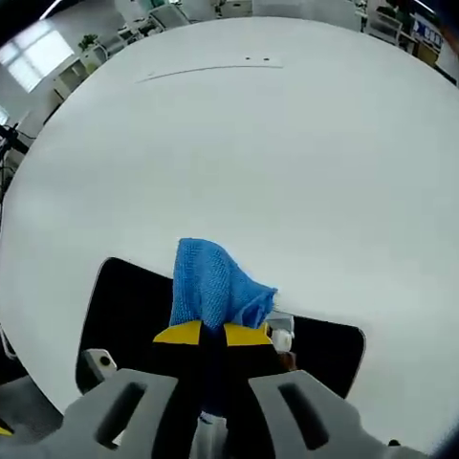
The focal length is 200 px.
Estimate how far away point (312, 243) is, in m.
0.133
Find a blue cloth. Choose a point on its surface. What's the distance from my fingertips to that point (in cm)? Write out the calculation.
Where the fingertips would meet: pixel (217, 314), depth ≈ 12.8 cm
Blue cloth: pixel (214, 292), depth ≈ 11.0 cm
Forward = object depth − fingertip depth = 11.0 − 12.8 = -1.8 cm
Right of the fingertips ≈ -0.4 cm
Down from the fingertips ≈ -2.2 cm
Straight-line distance = √(forward² + right² + down²) = √((-1.8)² + (-0.4)² + (-2.2)²) = 2.9 cm
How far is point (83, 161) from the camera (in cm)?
25.9
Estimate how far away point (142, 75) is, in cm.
33.8
